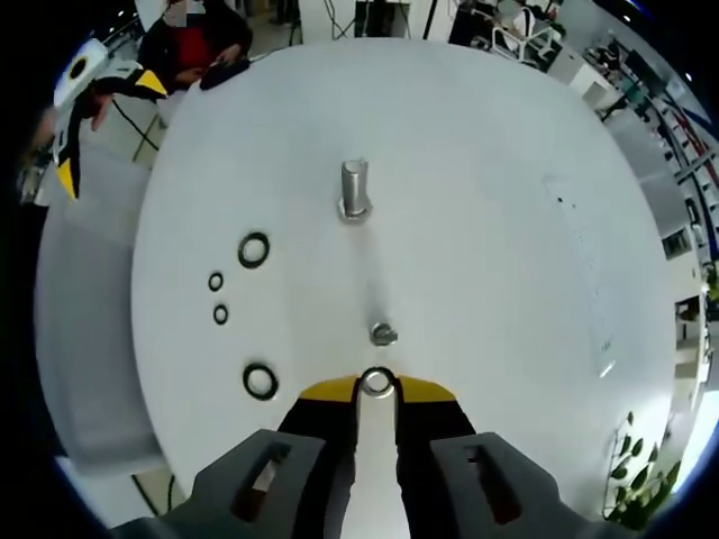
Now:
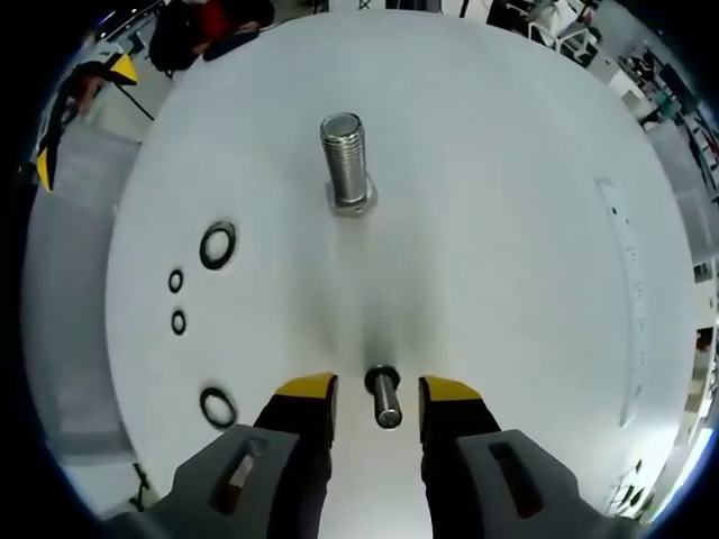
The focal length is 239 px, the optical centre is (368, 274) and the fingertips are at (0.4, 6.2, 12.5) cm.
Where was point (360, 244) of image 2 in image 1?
[364, 247]
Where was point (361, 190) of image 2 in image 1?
[363, 203]
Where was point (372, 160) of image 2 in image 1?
[369, 176]
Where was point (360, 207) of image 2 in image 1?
[362, 216]
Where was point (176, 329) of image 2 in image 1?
[219, 320]
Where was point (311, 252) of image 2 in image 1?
[329, 250]
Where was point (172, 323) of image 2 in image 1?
[214, 315]
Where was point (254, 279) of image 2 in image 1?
[287, 273]
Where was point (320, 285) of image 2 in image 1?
[339, 282]
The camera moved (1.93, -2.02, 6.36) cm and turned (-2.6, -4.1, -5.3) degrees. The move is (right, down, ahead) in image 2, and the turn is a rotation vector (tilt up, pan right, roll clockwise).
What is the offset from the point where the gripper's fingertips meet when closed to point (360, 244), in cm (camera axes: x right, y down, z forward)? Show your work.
Same point in image 1: (364, 247)
Lens distortion: small
Without the rotation = (364, 247) rotated by (2.6, 4.1, 5.3) degrees = (384, 236)
Parallax in x = 384 - 360 = 24 px
Pixels from centre = 384 - 368 = 16 px
Depth = (focal length · move right - pixels from centre · move ahead) / parallax = (239 · 1.93 - 16 · 6.36) / 24 = (461.27 - 101.76) / 24 = 359.51 / 24 = 15.0 cm
Right of the camera = (x - centre x) · depth / focal length = (360 - 368) · 15.0 / 239 = -0.5 cm
Down from the camera = (y - centre y) · depth / focal length = (244 - 274) · 15.0 / 239 = -1.9 cm
From the fingertips = (right, down, depth) - fingertips = (-0.5, -1.9, 15.0) - (0.4, 6.2, 12.5) = (-0.9, -8.1, 2.5) cm
Would the fingertips close on that exact spot? no
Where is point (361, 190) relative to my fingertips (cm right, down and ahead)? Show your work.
Same point in image 1: (363, 203)
Lens distortion: small
Without the rotation = (363, 203) rotated by (2.6, 4.1, 5.3) degrees = (387, 192)
Parallax in x = 387 - 361 = 26 px
Pixels from centre = 387 - 368 = 19 px
Depth = (focal length · move right - pixels from centre · move ahead) / parallax = (239 · 1.93 - 19 · 6.36) / 26 = (461.27 - 120.84) / 26 = 340.43 / 26 = 13.1 cm
Right of the camera ≈ -0.4 cm
Down from the camera ≈ -4.9 cm
From the fingertips = (right, down, depth) - fingertips = (-0.4, -4.9, 13.1) - (0.4, 6.2, 12.5) = (-0.8, -11.1, 0.6) cm
Would the fingertips close on that exact spot? no
